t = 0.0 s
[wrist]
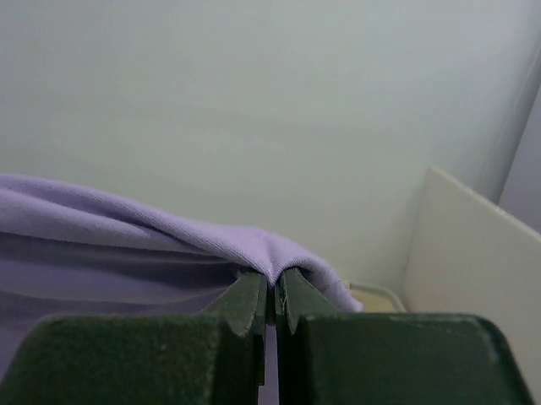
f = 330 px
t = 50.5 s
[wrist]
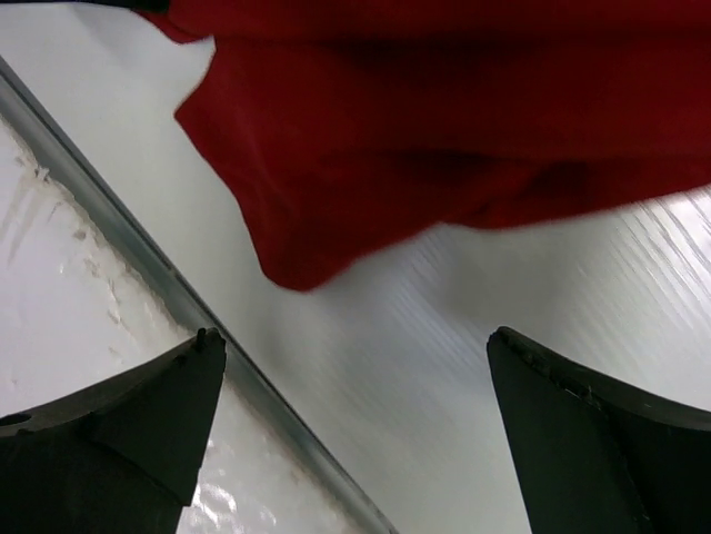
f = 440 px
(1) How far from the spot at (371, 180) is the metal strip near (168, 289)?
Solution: 12.7 centimeters.
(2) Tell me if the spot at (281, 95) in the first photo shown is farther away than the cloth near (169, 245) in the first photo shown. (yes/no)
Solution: Yes.
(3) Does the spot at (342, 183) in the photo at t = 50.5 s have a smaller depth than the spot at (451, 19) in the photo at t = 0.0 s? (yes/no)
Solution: Yes.
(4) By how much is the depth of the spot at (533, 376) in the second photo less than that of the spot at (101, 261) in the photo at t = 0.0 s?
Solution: 3.4 centimeters.
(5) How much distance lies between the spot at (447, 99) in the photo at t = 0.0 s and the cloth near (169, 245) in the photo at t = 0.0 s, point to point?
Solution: 79.6 centimeters.
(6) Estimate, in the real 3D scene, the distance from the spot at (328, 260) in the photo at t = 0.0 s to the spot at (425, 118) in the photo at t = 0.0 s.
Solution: 43.1 centimeters.
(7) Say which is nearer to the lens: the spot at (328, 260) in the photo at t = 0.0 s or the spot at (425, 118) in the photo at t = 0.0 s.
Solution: The spot at (425, 118) in the photo at t = 0.0 s.
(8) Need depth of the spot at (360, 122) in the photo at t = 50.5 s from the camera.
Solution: 13.0 centimeters.
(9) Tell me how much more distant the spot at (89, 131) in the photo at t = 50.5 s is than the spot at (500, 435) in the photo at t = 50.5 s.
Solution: 2.7 centimeters.
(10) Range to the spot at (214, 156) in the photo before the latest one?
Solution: 84.5 centimeters.
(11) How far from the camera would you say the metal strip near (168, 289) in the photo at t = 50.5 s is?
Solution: 21.0 centimeters.
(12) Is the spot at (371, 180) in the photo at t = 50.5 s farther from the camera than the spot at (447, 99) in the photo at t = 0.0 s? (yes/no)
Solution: No.
